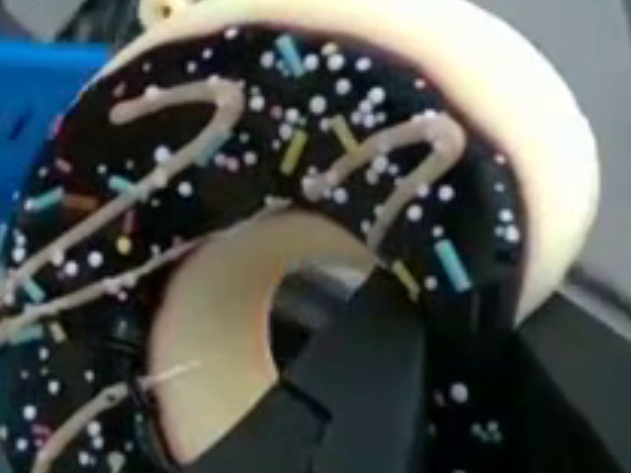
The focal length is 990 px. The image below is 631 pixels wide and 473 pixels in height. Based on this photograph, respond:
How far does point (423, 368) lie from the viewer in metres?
0.08

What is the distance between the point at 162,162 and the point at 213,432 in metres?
0.03

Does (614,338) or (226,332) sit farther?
(226,332)

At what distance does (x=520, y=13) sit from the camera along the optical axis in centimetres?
250.4

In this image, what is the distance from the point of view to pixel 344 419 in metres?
0.07

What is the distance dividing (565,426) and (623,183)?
8.083 ft

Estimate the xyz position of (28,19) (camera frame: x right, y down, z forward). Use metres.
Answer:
(-0.408, -0.310, 1.386)

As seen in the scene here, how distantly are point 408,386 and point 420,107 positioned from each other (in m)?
0.03

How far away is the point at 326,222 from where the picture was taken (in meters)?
0.10

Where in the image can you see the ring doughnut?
(298, 238)

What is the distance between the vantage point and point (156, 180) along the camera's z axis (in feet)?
0.35

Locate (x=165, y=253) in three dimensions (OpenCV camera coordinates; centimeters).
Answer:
(-1.6, 0.2, 10.7)

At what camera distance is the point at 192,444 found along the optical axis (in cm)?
11.1

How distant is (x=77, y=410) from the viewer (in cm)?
11.3

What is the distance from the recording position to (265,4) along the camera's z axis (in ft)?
0.34

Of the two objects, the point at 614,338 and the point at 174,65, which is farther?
the point at 174,65

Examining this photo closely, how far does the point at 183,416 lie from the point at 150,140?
0.03 m

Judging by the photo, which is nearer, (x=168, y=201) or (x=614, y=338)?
(x=614, y=338)
